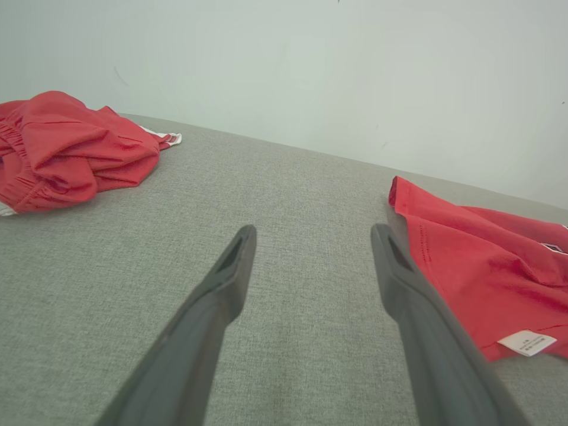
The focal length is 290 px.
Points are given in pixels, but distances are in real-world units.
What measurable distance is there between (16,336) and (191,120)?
0.548 metres

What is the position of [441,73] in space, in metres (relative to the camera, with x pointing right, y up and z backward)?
(0.332, 0.297, -0.576)

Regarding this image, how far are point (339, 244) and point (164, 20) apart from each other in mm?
554

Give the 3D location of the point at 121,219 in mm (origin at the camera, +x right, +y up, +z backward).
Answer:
(-135, -6, -248)

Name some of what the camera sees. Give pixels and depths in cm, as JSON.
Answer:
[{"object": "garment", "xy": [492, 265], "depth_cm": 24.4}]

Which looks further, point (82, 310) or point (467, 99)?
point (467, 99)

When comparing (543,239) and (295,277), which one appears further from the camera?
(543,239)

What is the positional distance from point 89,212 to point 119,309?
10.3 cm

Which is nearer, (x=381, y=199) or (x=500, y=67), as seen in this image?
(x=381, y=199)

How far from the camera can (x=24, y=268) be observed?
20.1 cm

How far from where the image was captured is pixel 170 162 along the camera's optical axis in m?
0.341

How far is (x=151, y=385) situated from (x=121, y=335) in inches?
5.86

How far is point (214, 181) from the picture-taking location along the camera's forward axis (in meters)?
0.319

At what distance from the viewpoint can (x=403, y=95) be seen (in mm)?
602

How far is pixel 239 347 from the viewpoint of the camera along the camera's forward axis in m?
0.184

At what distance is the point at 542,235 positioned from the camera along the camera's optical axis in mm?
291

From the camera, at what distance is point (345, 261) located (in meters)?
0.251

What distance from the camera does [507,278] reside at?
0.242m
